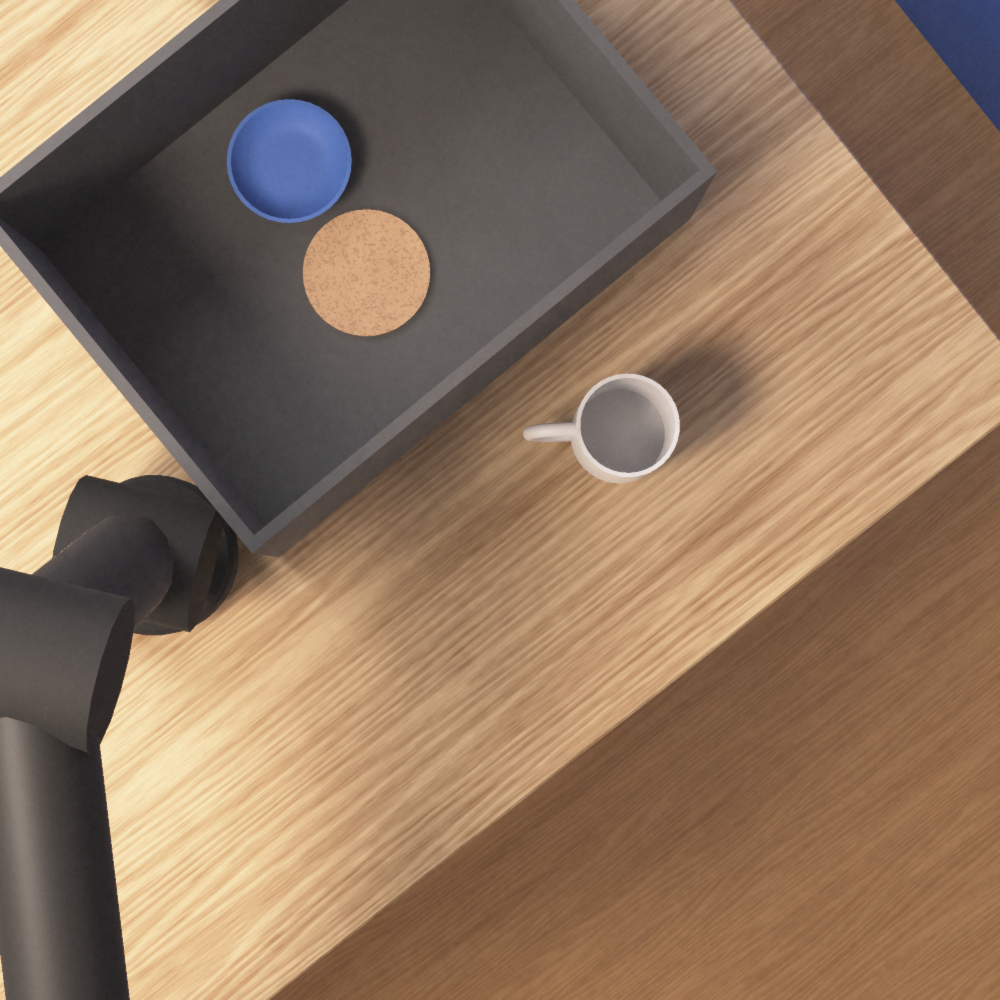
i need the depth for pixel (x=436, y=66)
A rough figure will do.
1.5 m

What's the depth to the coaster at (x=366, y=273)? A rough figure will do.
1.5 m

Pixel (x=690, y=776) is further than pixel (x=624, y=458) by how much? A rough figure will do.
0.7 m

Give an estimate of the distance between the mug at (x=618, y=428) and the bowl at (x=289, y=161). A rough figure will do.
0.3 m

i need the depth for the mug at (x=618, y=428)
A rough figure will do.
1.5 m

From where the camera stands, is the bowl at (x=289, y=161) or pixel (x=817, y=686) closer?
the bowl at (x=289, y=161)

